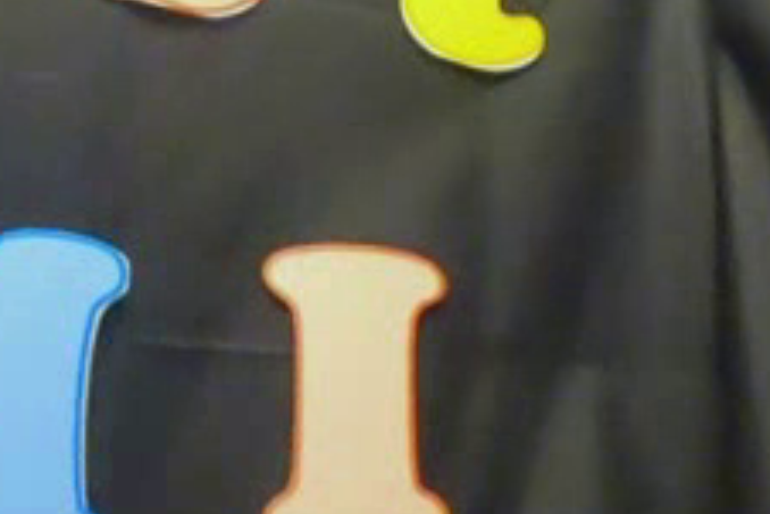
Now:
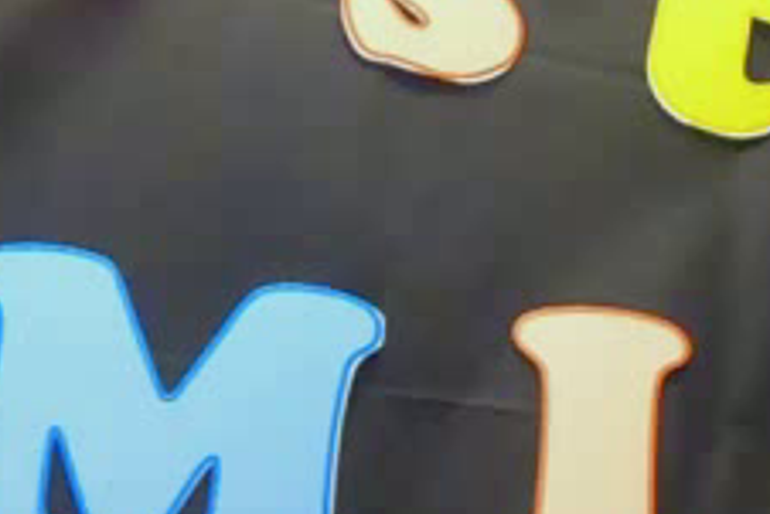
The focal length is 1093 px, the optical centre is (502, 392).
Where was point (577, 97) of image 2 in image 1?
[327, 30]
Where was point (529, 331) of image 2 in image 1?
[280, 272]
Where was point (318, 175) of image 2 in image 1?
[56, 115]
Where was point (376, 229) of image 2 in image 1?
[117, 171]
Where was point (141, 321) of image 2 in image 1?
out of view
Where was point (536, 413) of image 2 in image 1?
[291, 357]
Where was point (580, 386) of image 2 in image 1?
[335, 327]
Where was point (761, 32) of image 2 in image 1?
out of view
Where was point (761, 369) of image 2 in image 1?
[519, 303]
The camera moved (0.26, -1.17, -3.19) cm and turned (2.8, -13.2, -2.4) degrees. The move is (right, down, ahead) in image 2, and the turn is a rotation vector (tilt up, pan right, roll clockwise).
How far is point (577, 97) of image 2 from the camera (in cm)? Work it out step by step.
Match in image 1: (327, 30)
Lens distortion: too large to triangulate
Depth by eye ≈ 101.8 cm
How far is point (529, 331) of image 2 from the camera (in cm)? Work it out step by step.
Match in image 1: (280, 272)
Lens distortion: too large to triangulate
Depth by eye ≈ 95.6 cm
